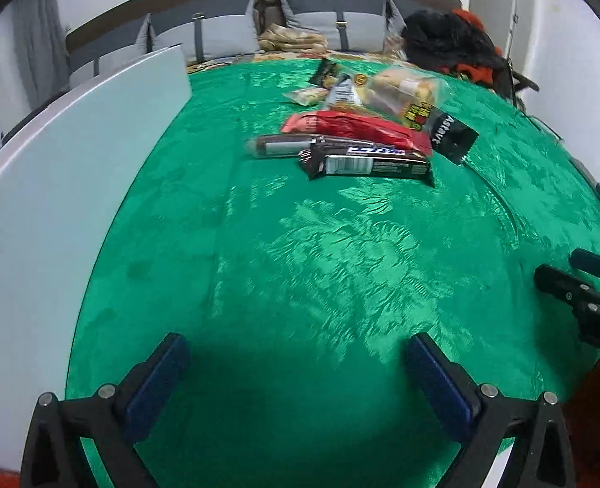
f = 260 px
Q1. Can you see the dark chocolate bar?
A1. Yes

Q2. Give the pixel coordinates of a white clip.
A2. This photo doesn't show any white clip.

